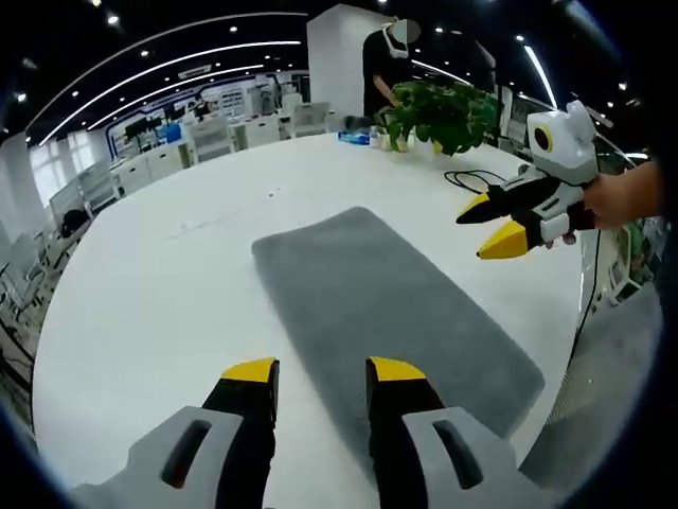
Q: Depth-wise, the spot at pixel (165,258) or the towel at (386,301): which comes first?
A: The towel at (386,301)
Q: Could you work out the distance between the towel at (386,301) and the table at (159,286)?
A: 32.6 cm
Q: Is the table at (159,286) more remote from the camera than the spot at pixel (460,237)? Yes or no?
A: No
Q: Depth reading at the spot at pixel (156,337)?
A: 20.2 cm
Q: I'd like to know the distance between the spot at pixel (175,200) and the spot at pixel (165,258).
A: 29.9 cm
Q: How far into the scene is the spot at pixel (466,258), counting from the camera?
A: 30.0 cm
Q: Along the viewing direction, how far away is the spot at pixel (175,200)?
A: 51.5 cm
